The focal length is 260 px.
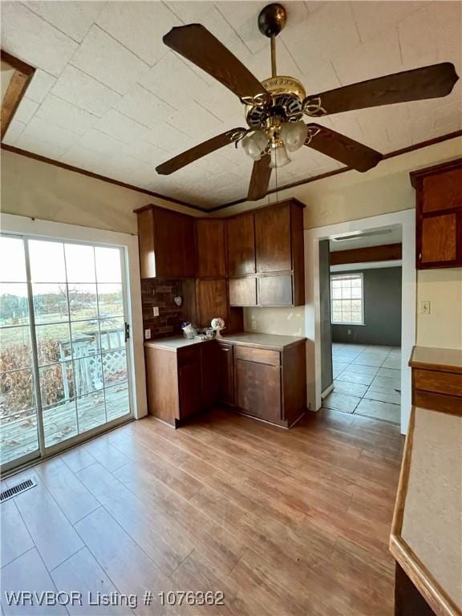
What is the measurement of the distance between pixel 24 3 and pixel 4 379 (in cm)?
242

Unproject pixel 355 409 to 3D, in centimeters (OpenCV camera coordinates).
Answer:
(154, 125, 319)

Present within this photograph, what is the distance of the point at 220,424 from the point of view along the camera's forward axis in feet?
9.60

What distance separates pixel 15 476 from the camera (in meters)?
2.18

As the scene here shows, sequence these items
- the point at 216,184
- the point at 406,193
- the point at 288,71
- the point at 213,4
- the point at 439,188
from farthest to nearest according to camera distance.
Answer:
the point at 216,184 → the point at 406,193 → the point at 439,188 → the point at 288,71 → the point at 213,4

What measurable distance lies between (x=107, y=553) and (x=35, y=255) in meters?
2.33

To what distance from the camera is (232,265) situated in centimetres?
336

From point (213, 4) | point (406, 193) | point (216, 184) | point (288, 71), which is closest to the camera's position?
point (213, 4)

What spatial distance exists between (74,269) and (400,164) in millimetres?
3308

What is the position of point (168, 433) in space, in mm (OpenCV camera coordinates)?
(-673, 1342, 2771)

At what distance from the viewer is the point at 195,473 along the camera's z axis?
2146 mm

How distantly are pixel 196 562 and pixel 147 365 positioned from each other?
2.02 metres

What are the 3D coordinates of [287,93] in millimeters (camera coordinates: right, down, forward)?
(241, -915, 1105)

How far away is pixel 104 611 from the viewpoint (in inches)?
49.1

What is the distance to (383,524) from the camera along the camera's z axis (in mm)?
1623

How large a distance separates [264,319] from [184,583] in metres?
2.61

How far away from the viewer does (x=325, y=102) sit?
43.2 inches

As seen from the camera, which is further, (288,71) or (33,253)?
(33,253)

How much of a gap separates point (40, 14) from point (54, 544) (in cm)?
277

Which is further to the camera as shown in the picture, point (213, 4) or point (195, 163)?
point (195, 163)

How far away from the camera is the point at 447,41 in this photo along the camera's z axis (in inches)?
51.9

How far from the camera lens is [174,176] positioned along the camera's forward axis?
9.08 ft
